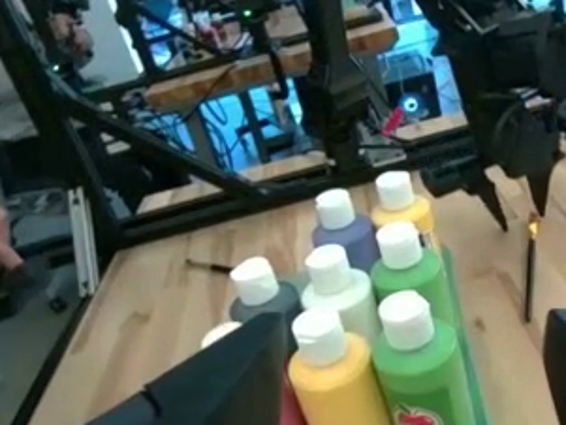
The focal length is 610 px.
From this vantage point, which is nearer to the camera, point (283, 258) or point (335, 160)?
point (283, 258)

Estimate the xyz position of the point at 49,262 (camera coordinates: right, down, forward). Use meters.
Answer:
(-0.334, 0.074, 0.946)

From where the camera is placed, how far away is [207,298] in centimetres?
73.5

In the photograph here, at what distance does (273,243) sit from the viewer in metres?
0.805

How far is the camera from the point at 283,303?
415mm

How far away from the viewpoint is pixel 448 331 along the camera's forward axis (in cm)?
33.4

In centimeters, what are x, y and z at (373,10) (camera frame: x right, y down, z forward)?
(26.3, -57.9, 175.7)

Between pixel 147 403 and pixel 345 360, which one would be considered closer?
pixel 147 403

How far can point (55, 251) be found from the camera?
947mm

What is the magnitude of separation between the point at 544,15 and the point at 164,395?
53.8cm

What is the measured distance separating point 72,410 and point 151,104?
1.393 m

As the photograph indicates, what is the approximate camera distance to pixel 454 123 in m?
0.941

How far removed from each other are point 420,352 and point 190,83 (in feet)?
5.415

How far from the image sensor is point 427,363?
320 millimetres

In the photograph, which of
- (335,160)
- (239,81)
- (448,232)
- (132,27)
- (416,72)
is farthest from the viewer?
(416,72)

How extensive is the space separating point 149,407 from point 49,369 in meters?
0.690

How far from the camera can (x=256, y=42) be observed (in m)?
1.923

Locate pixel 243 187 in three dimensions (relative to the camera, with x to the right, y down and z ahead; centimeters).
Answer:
(-5.3, -3.6, 89.8)

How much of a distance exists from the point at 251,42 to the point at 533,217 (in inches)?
57.92

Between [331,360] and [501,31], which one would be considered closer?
[331,360]

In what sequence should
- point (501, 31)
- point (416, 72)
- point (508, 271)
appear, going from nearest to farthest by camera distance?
1. point (501, 31)
2. point (508, 271)
3. point (416, 72)

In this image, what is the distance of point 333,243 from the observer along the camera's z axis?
18.52 inches

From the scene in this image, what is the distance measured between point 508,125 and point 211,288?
0.393 m
